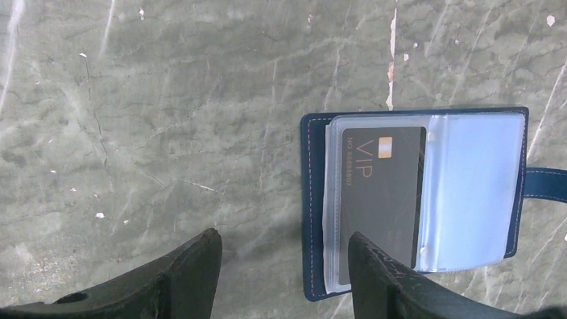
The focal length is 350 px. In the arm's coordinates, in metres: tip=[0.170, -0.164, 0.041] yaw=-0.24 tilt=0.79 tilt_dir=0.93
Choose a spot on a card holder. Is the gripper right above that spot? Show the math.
Card holder: at (551, 184)
Where the gripper would land: (261, 217)
Error right in the picture ≈ 0.192 m
Error up in the picture ≈ 0.012 m
Picture right, in the arm's axes = (cos(yaw), sin(yaw)) = (cos(-0.24), sin(-0.24)) = (0.971, -0.238)
Picture up, in the arm's axes = (-sin(yaw), cos(yaw)) = (0.238, 0.971)
Move = error right × picture right + error up × picture up = 0.192 × (0.971, -0.238) + 0.012 × (0.238, 0.971) = (0.189, -0.034) m
New position = tip + move = (0.170, -0.164) + (0.189, -0.034) = (0.359, -0.198) m
Length of the move = √(0.189² + (-0.034)²) = 0.192 m
Lined up (within 0.02 m)? 0.192 ≥ 0.02, so no
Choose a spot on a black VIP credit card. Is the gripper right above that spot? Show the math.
Black VIP credit card: at (382, 151)
Where the gripper would land: (261, 217)
Error right in the picture ≈ 0.064 m
Error up in the picture ≈ 0.034 m
Picture right, in the arm's axes = (cos(yaw), sin(yaw)) = (cos(-0.24), sin(-0.24)) = (0.971, -0.238)
Picture up, in the arm's axes = (-sin(yaw), cos(yaw)) = (0.238, 0.971)
Move = error right × picture right + error up × picture up = 0.064 × (0.971, -0.238) + 0.034 × (0.238, 0.971) = (0.070, 0.018) m
New position = tip + move = (0.170, -0.164) + (0.070, 0.018) = (0.240, -0.146) m
Length of the move = √(0.070² + 0.018²) = 0.072 m
Lined up (within 0.02 m)? 0.072 ≥ 0.02, so no
